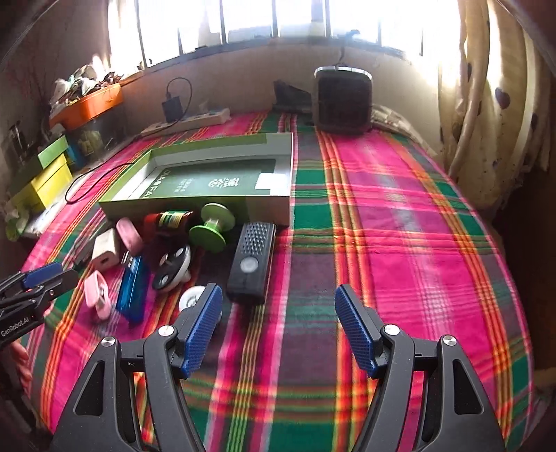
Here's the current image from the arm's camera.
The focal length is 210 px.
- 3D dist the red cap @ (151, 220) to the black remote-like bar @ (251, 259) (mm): 110
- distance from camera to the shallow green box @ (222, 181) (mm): 260
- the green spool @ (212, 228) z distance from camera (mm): 171
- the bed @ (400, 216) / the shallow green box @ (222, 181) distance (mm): 214
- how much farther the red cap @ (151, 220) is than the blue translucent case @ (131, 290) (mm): 44
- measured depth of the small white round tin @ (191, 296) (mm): 135
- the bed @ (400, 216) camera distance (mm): 202
